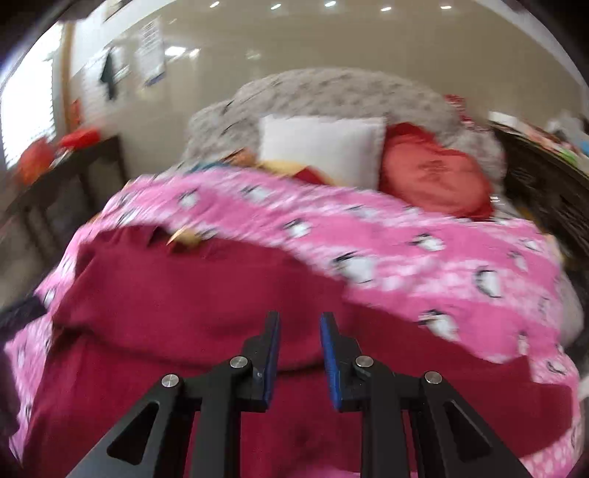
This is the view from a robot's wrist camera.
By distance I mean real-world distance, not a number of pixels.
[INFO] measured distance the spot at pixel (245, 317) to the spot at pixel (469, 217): 25.4 inches
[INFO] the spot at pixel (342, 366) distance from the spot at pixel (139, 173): 72.7 inches
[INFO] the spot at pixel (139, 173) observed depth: 51.5 inches
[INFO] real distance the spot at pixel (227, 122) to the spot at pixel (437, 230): 32.3 inches
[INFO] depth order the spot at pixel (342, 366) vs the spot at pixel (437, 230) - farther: the spot at pixel (437, 230)
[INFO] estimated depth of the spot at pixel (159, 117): 39.6 inches
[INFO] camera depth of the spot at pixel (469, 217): 19.7 inches
